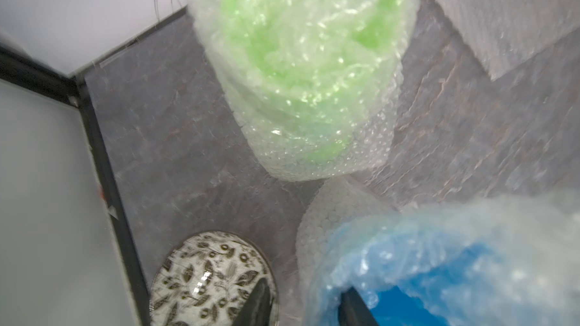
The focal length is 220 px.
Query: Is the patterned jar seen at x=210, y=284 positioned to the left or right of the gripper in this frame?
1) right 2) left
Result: 2) left
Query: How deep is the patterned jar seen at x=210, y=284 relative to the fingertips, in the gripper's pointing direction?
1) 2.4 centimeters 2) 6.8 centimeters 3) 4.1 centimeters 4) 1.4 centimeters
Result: 2) 6.8 centimeters
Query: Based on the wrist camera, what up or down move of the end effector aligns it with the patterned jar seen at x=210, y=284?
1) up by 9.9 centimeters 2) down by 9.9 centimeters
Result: 2) down by 9.9 centimeters
